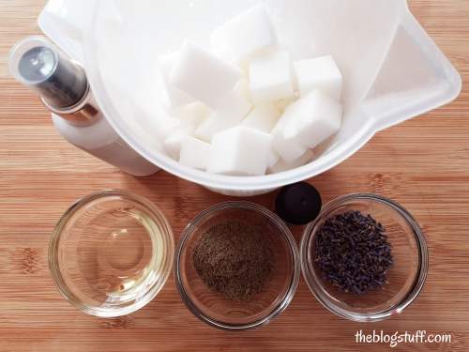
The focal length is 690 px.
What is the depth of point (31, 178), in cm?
35.2
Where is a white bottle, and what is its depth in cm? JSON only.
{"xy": [72, 104], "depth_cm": 28.4}
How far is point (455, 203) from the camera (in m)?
0.35
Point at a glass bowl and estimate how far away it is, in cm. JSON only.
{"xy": [397, 274], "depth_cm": 34.0}
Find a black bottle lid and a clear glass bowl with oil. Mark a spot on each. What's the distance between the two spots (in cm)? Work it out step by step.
Black bottle lid: pixel (298, 204), depth: about 32.5 cm
Clear glass bowl with oil: pixel (111, 252), depth: about 35.1 cm
Gap across the image: about 9.6 cm
Depth gap = 35.1 - 32.5 = 2.6 cm
Distance = sqrt(gap across the image^2 + depth gap^2) = sqrt(9.6^2 + 2.6^2) = 9.9 cm
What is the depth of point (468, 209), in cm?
34.7
